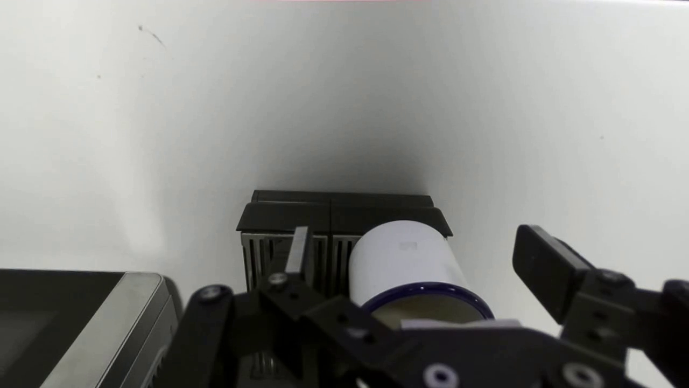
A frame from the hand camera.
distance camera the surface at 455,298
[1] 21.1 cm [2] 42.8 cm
[1] 21.1 cm
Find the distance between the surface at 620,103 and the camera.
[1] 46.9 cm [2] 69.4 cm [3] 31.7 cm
[3] 31.7 cm
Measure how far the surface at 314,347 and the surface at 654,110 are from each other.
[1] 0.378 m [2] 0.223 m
[1] 0.378 m
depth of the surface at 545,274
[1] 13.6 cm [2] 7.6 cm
[1] 13.6 cm
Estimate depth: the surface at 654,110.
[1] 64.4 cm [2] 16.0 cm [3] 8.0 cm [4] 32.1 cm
[4] 32.1 cm
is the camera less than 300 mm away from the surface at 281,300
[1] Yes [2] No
[1] Yes
